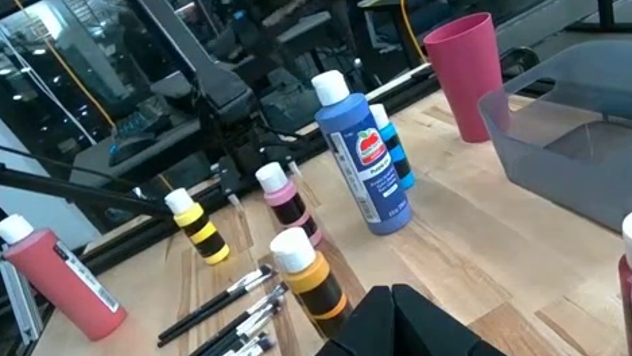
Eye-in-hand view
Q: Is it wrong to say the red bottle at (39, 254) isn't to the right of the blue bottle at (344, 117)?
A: no
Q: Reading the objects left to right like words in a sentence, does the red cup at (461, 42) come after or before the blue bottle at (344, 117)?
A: after
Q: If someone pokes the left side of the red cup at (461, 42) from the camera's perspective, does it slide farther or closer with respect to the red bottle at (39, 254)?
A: farther
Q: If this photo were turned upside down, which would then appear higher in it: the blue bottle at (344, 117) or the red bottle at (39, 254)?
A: the red bottle
